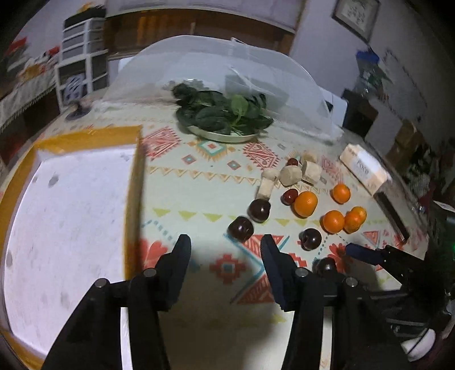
the dark fruit located at (x=241, y=229) width across (mm): 25
camera range to the round fruit located at (x=305, y=203) (mm): 207
